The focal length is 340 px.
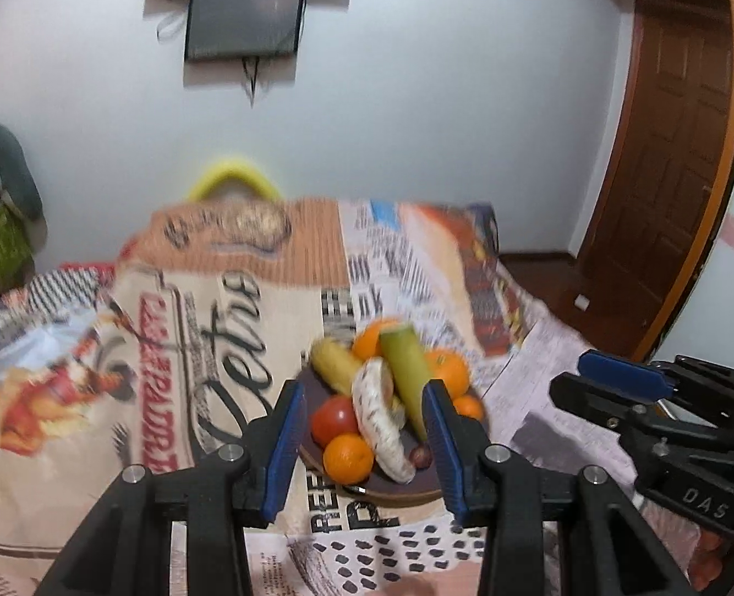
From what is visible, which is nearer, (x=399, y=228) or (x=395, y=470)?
(x=395, y=470)

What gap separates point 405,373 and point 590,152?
86.10 inches

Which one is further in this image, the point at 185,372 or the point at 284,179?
the point at 284,179

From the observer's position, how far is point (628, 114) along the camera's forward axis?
53.60 inches

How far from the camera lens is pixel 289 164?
4.051ft

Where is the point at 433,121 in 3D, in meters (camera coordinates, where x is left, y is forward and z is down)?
(-0.289, 1.307, -0.764)

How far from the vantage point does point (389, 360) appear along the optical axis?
293 millimetres

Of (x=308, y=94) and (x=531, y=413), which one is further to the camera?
(x=308, y=94)

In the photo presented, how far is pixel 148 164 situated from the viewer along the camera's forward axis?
102.1 centimetres

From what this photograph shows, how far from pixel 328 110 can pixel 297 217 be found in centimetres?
79.8

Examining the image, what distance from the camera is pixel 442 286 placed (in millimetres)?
499

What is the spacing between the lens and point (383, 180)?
55.43 inches

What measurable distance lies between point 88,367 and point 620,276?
2.370 m

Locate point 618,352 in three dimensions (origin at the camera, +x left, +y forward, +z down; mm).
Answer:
(-1295, 1379, 274)

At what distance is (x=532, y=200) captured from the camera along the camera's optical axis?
174.4 centimetres

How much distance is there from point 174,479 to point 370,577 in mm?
204

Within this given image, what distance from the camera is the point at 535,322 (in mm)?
476

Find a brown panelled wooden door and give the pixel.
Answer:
[679,169]
